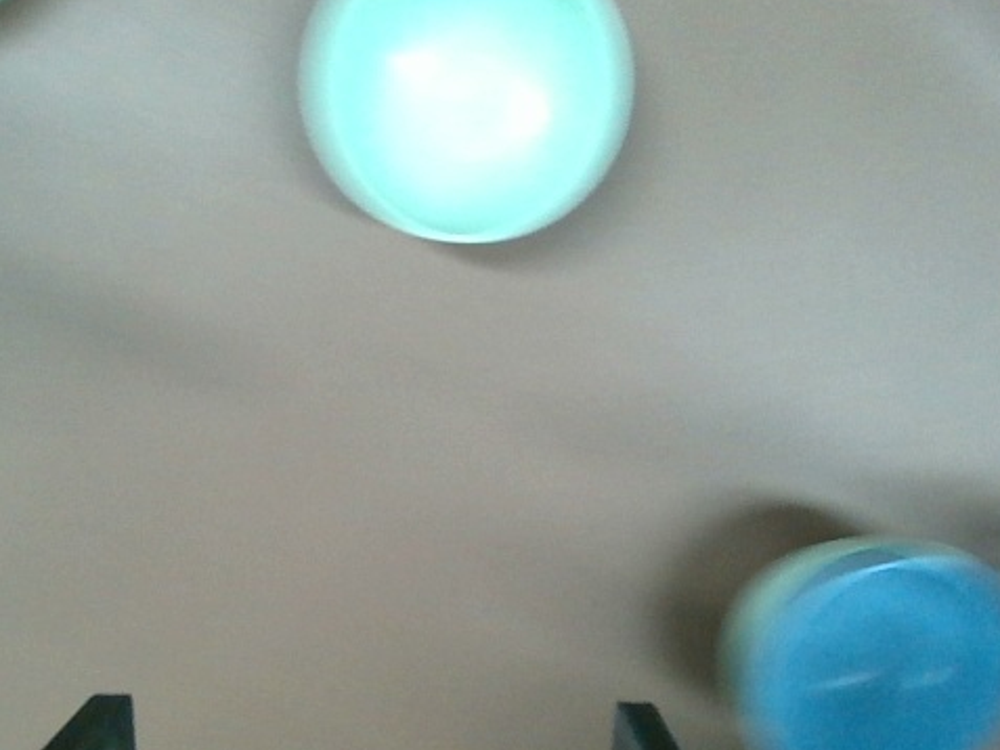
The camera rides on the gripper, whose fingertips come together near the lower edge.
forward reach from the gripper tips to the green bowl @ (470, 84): 25.7 centimetres.
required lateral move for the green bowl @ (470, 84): Right.
